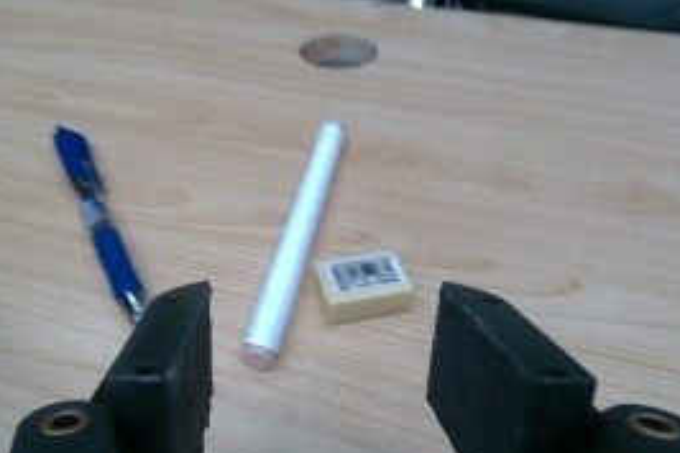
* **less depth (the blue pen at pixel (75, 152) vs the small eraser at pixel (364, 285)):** The small eraser
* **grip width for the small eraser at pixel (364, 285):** 2.2cm
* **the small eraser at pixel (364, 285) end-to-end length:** 3.3cm
